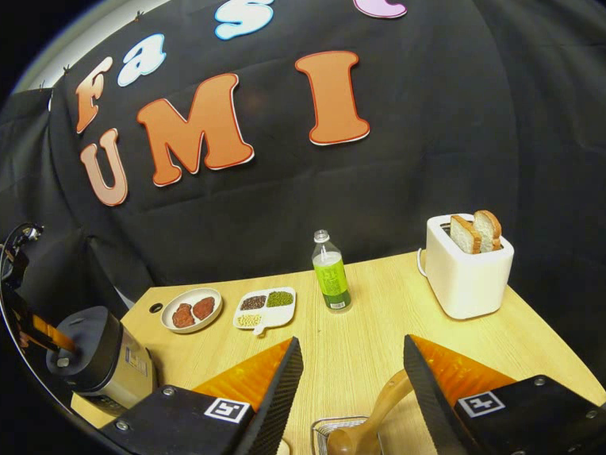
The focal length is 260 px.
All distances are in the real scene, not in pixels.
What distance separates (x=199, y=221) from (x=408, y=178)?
67.2 centimetres

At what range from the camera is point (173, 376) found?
1.436ft

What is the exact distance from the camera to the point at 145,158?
2.315 feet

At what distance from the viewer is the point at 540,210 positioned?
541 millimetres

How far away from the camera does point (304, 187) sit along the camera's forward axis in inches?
28.59

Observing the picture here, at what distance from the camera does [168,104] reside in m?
0.612

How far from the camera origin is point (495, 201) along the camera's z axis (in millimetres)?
660

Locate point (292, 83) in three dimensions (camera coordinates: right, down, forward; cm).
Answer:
(-4.7, -44.2, 59.6)

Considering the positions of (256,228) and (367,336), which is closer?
(367,336)

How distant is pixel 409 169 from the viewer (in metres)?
0.669

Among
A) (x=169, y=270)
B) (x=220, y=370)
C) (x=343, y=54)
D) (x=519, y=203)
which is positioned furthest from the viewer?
(x=169, y=270)

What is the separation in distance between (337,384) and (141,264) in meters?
0.972

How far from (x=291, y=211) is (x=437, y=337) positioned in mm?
548

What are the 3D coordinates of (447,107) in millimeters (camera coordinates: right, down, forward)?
(405, -404, 578)

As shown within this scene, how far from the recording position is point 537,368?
21.4 centimetres

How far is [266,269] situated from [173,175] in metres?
0.466

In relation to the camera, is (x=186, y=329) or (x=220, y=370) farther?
(x=186, y=329)
